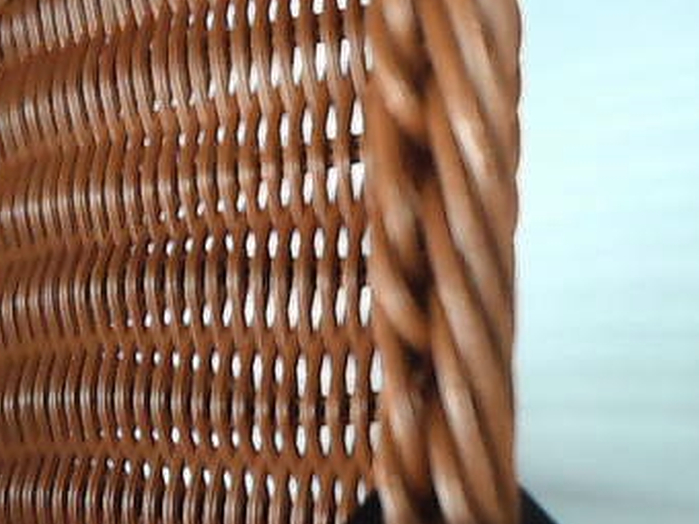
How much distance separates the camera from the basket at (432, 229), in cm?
~9.3 cm.
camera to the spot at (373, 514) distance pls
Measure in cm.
~10.8 cm.
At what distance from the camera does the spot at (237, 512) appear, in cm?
~18.7 cm.
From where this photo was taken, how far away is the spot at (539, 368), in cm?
~28.9 cm.
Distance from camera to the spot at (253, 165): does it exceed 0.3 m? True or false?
False.
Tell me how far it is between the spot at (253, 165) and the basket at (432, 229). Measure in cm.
~10.6 cm.
